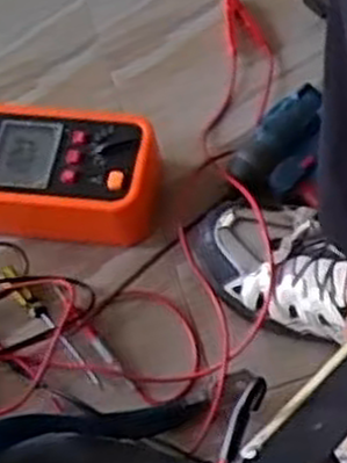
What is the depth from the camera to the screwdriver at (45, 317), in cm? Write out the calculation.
Opposite edges: (1, 273), (101, 381)
Actual span parallel to the image plane ~ 12.2 cm
Span in the image = sqrt((101 - 1)**2 + (381 - 273)**2) = 147 px
Focal length ~ 920 px
Distance = focal length * actual span / span in the image = 920 * 12.2 / 147 = 76.4 cm
